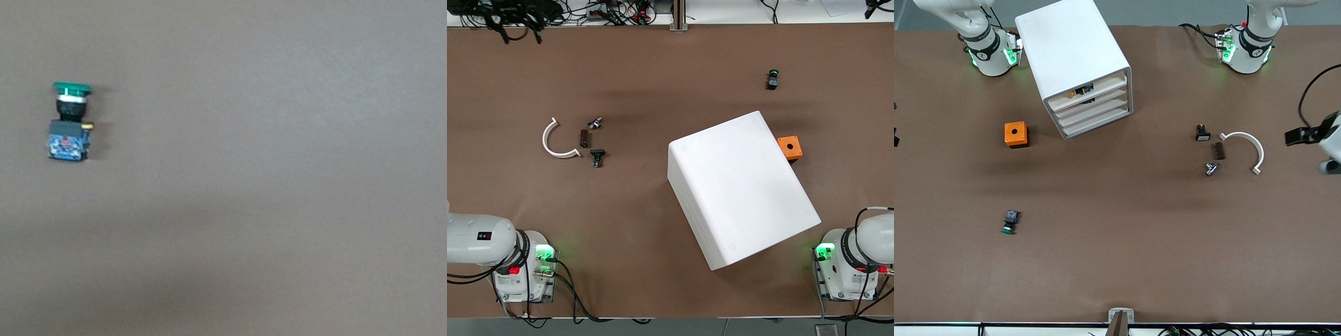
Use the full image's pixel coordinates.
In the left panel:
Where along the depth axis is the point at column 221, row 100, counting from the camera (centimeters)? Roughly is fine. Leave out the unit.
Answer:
56
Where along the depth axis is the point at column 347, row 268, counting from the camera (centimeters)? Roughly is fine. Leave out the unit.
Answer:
56
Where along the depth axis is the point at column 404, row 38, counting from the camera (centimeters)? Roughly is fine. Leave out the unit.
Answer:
54
